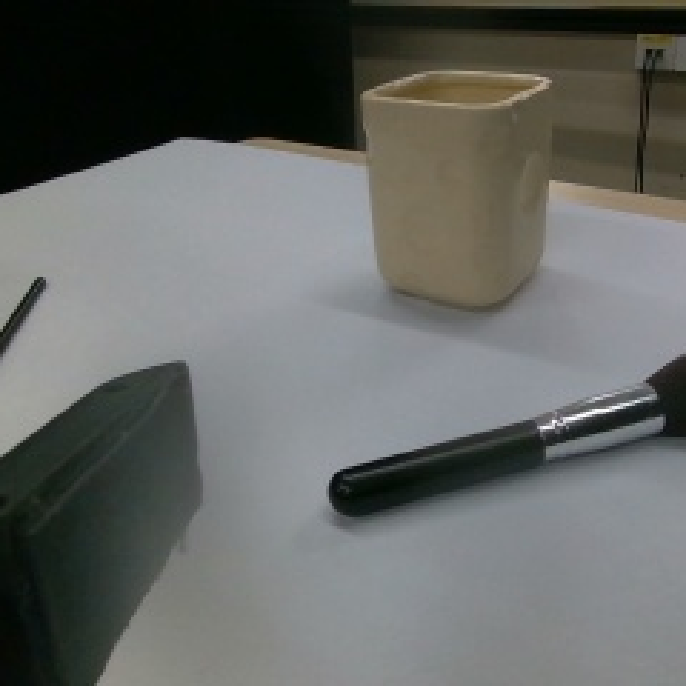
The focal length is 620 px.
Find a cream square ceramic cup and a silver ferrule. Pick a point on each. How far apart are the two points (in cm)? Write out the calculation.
Cream square ceramic cup: at (455, 121), depth ≈ 28.1 cm
Silver ferrule: at (615, 418), depth ≈ 23.7 cm
Gap in the image plane ≈ 14.3 cm
Depth gap = 28.1 − 23.7 = 4.4 cm
Straight-line distance = √(gap in the image plane² + depth gap²) = √(14.3² + 4.4²) = 15.0 cm
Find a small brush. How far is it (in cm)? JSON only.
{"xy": [681, 407], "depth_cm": 23.9}
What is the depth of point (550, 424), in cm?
23.4
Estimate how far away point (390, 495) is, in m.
0.218
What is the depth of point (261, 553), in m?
0.209
